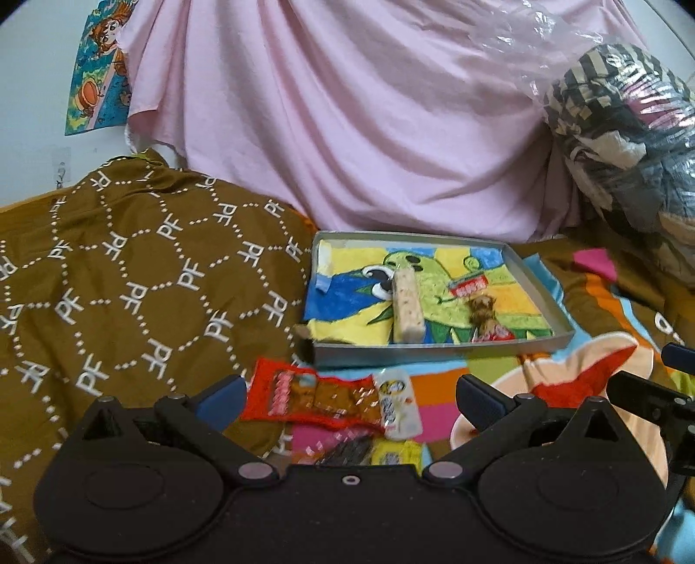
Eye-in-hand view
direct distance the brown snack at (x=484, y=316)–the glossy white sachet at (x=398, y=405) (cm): 18
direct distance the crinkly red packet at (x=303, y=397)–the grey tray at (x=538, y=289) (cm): 39
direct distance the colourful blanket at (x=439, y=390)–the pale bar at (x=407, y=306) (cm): 11
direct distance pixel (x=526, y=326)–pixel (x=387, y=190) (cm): 32
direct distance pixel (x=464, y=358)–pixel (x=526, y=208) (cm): 43
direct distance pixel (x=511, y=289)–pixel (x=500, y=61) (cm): 47
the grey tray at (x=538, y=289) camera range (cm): 45
